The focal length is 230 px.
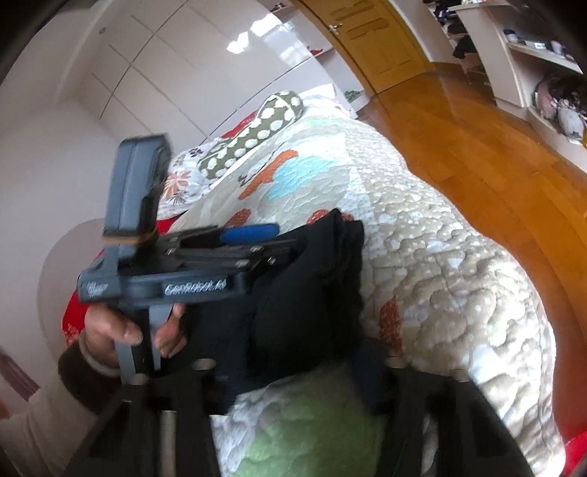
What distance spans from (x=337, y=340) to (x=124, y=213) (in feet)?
0.459

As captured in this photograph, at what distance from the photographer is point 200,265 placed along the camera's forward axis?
12.3 centimetres

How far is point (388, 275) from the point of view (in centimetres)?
12.9

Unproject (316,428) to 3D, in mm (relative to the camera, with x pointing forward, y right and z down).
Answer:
(75, 10, 83)

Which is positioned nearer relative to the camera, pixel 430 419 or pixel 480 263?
pixel 430 419

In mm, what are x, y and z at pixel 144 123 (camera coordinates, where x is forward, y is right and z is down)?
(1876, -1600, -1297)

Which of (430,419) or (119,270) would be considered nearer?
(430,419)

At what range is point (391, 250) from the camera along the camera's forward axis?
0.145 metres

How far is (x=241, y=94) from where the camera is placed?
1783mm

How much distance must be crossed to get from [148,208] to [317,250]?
0.354 feet

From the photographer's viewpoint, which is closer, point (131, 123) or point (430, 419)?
point (430, 419)

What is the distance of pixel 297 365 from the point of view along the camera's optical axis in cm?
10.3

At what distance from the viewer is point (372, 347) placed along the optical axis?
0.276 feet

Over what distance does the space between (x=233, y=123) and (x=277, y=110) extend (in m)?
1.652

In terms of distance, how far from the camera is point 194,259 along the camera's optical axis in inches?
5.12

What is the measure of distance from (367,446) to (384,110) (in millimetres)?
2195

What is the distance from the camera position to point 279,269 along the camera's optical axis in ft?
0.528

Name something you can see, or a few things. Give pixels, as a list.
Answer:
- pants (304, 295)
